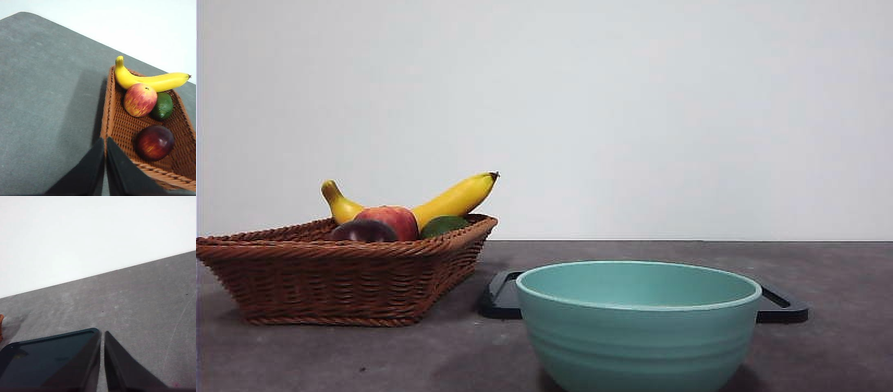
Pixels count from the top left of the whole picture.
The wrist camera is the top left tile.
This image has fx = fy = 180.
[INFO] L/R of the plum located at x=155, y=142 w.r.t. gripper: right
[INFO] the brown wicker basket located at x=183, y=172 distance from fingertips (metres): 0.270
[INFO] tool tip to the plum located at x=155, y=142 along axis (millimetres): 159
